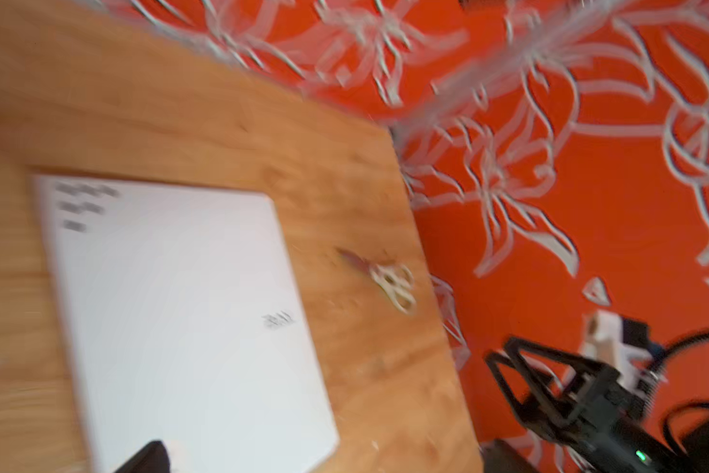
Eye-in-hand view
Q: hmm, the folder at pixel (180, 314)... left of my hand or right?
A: left
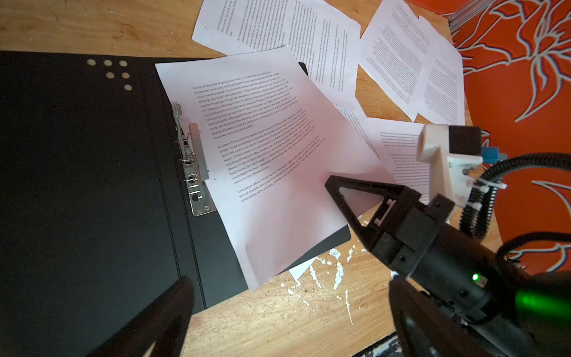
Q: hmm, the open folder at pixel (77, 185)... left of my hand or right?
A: left
